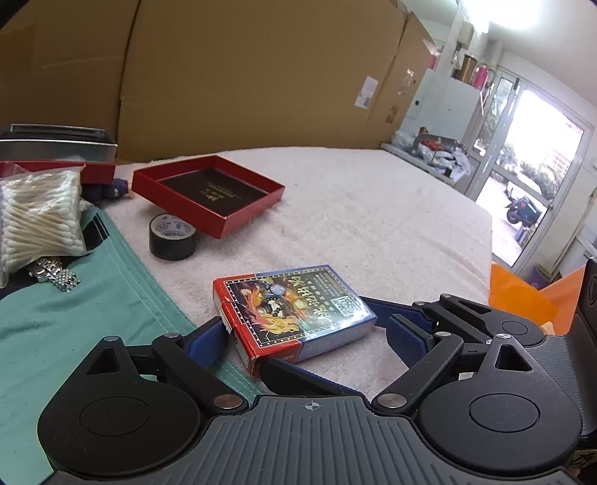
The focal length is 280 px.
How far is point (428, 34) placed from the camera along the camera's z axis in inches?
26.48

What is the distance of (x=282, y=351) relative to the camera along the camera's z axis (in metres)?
0.12

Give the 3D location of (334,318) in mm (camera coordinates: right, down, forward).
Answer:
(13, 35, 151)

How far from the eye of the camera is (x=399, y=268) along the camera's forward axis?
0.28 m

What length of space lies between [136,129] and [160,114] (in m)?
0.04

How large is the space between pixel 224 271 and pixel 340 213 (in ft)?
0.59

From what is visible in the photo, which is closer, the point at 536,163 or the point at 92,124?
the point at 92,124

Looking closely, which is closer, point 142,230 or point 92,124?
point 142,230

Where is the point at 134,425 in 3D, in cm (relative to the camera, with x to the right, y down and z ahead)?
(-4.0, 3.9, 4.4)

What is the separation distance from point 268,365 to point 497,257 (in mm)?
2977

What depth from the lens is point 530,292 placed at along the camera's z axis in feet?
2.51

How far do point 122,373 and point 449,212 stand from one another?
1.878ft

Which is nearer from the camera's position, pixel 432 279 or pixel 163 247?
pixel 163 247

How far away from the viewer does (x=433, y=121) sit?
1254 mm

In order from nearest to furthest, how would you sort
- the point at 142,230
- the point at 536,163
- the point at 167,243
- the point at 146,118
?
the point at 167,243 → the point at 142,230 → the point at 146,118 → the point at 536,163

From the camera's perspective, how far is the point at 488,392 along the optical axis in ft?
0.18

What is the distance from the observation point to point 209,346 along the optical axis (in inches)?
4.54

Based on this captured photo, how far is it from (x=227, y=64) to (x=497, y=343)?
1.442 ft

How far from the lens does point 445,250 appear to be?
352mm

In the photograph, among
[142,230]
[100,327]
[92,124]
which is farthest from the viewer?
[92,124]

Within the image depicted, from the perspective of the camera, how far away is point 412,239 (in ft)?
1.12

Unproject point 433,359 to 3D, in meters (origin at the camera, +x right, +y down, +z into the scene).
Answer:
(0.040, 0.034, 0.080)

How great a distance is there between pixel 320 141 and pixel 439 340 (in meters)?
0.61
